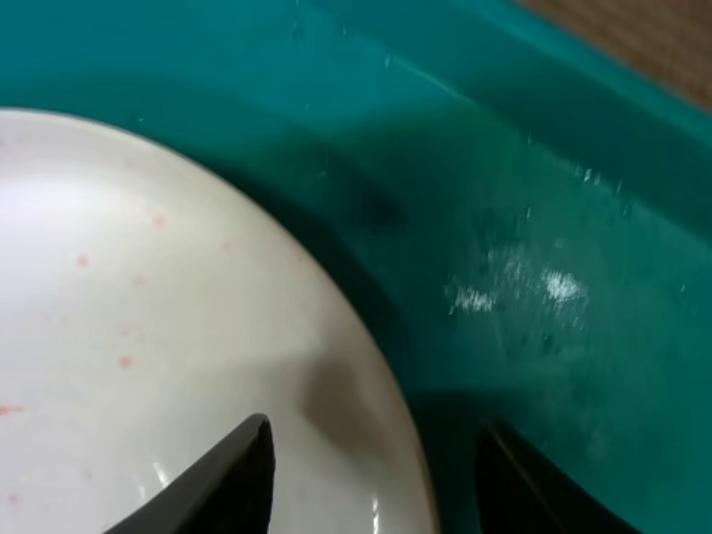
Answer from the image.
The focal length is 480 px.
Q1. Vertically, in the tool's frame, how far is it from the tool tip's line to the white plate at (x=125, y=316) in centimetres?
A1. 1.3 cm up

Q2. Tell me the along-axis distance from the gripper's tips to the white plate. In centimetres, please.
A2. 2.6 cm

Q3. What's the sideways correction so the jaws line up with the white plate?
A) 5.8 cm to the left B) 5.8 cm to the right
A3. A

